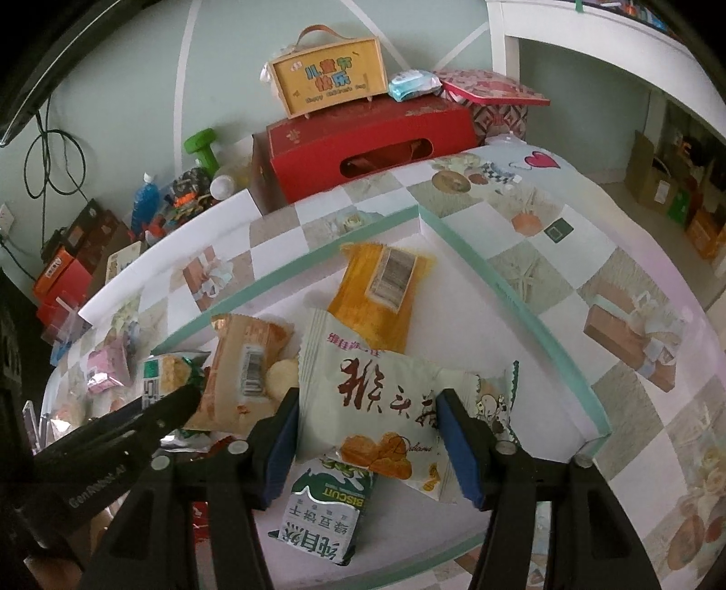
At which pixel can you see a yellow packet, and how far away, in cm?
(376, 290), 16.5 cm

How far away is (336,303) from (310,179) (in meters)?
0.284

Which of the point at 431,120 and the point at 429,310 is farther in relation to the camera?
the point at 431,120

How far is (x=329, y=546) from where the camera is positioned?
0.112 meters

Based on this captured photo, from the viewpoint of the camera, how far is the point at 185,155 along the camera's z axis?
17.71 inches

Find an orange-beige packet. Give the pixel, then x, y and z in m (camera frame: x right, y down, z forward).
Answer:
[247,363], at (-0.076, 0.027, 0.164)

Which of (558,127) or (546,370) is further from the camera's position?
(558,127)

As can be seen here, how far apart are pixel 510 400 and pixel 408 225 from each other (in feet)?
0.558

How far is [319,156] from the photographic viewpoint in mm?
350

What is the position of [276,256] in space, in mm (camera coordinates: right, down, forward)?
(-94, -65, 270)

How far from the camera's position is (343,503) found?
0.124 metres

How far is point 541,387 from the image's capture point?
15.5cm

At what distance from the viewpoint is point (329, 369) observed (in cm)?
10.6

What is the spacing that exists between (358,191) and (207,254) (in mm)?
199

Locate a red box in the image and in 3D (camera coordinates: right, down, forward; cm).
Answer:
(363, 145), at (-0.7, -25.8, 35.5)

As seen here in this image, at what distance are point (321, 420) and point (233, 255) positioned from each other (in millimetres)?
256

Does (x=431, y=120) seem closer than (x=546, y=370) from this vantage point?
No

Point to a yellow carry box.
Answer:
(327, 76)

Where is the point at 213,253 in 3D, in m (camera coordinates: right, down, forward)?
(-0.187, -0.081, 0.295)

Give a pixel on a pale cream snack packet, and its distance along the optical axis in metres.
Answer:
(376, 386), 0.107 metres

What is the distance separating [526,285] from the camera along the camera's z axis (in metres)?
0.195

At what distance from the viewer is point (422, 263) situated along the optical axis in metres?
0.192
